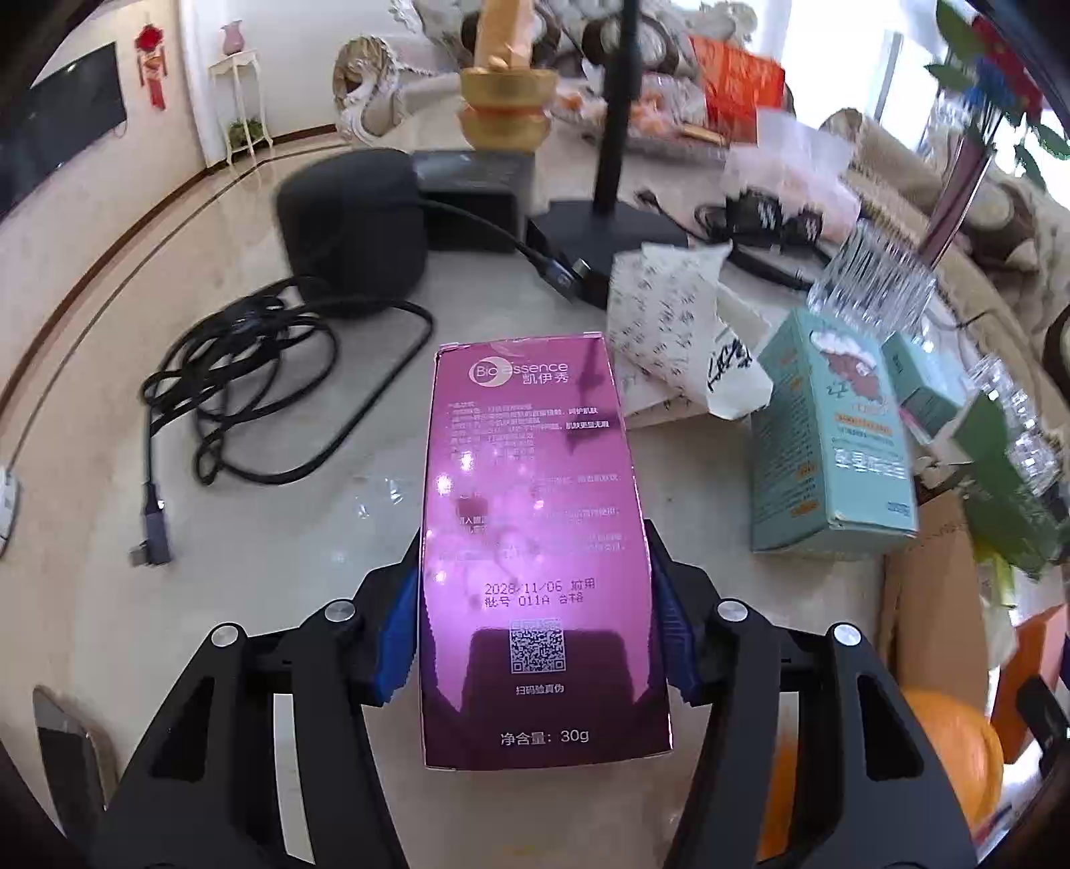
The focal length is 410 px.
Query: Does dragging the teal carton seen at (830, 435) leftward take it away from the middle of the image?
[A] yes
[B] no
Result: [B]
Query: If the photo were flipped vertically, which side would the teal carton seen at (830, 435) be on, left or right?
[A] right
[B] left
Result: [A]
